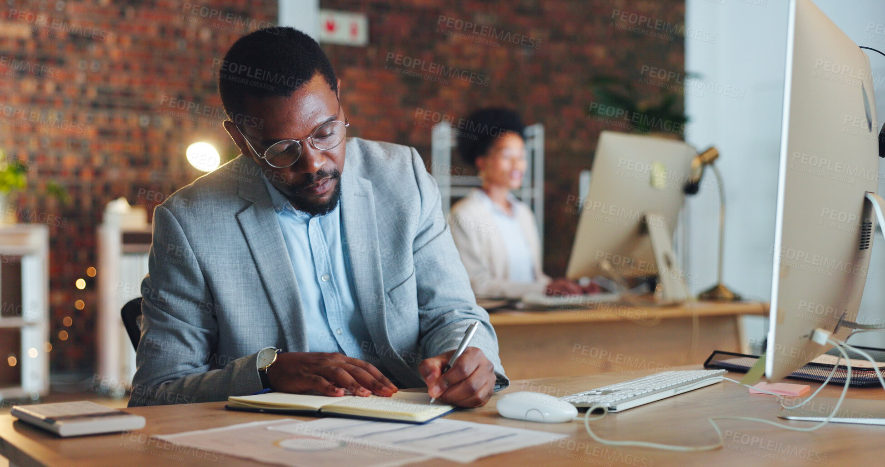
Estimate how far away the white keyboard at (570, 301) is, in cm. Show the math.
Opposite edges: (520, 301), (620, 299)
Actual size ≈ 35.7 cm
Apparent size = sqrt((620 - 520)^2 + (301 - 299)^2) = 100 px
Focal length ≈ 710 px
Depth = focal length * actual size / apparent size = 710 * 35.7 / 100 = 253.5 cm
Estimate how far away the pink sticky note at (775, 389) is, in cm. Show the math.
Opposite edges: (750, 387), (808, 392)
Actual size ≈ 9.6 cm
Apparent size = sqrt((808 - 750)^2 + (392 - 387)^2) = 58 px
Depth = focal length * actual size / apparent size = 710 * 9.6 / 58 = 117.5 cm
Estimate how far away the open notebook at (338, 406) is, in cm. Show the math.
Opposite edges: (226, 406), (453, 406)
Actual size ≈ 32.3 cm
Apparent size = 453 - 226 = 227 px
Depth = focal length * actual size / apparent size = 710 * 32.3 / 227 = 101.0 cm
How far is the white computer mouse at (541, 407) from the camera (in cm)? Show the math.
Opposite edges: (496, 402), (578, 412)
Actual size ≈ 11.0 cm
Apparent size = sqrt((578 - 496)^2 + (412 - 402)^2) = 83 px
Depth = focal length * actual size / apparent size = 710 * 11.0 / 83 = 94.1 cm
